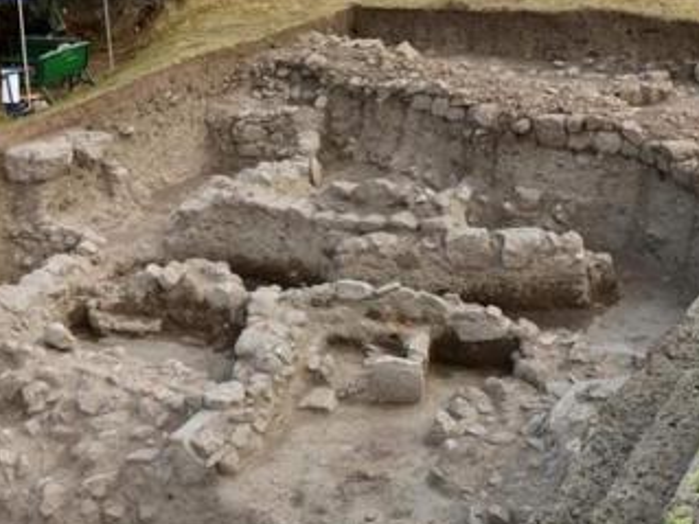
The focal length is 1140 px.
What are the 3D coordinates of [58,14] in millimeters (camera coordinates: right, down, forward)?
(-3919, -3339, 15506)

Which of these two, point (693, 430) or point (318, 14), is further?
point (318, 14)

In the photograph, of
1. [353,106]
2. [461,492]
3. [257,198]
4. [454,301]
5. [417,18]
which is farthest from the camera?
[417,18]

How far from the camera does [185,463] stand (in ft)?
23.9

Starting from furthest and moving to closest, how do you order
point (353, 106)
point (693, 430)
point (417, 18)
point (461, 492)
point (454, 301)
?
point (417, 18) → point (353, 106) → point (454, 301) → point (461, 492) → point (693, 430)

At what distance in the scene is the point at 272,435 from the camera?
7.91m

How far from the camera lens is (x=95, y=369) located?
845 centimetres

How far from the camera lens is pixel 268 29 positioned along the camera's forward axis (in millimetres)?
15142

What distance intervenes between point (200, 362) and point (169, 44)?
668cm

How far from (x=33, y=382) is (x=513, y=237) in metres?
4.19

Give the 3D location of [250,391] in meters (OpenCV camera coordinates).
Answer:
(-0.67, 0.88, 7.82)

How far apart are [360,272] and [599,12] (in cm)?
724

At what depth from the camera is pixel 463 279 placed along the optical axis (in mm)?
10091

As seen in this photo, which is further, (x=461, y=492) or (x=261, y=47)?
(x=261, y=47)

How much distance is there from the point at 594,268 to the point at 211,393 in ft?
13.3

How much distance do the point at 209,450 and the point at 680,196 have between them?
18.8ft

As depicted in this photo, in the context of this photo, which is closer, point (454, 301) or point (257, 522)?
point (257, 522)

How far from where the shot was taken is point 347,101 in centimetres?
1371

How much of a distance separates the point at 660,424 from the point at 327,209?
7.27 metres

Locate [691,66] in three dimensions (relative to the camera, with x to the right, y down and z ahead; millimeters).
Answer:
(4536, -2588, 14817)

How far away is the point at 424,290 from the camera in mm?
10091

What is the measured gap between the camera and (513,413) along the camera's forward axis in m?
7.82

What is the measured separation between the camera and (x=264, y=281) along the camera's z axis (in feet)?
36.3
